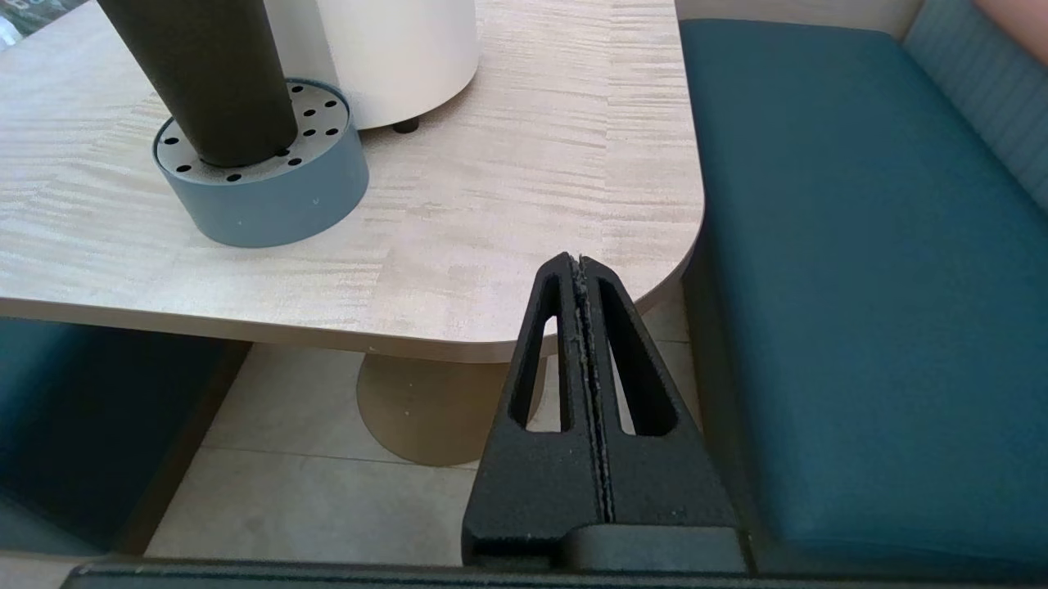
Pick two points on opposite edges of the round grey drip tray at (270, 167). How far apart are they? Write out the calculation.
Actual size ≈ 11.2 cm
Endpoints: (179, 197), (359, 139)
Size in pixels = √((359 - 179)² + (197 - 139)²) = 189 px
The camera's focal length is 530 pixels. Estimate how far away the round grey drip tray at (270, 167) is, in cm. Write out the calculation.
Distance = focal length × actual size / size in pixels = 530 × 11.2 / 189 = 31.4 cm
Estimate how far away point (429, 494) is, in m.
1.025
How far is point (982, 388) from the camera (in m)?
0.590
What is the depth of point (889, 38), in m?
1.158
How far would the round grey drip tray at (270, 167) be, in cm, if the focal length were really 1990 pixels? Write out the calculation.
Distance = focal length × actual size / size in pixels = 1990 × 11.2 / 189 = 117.9 cm
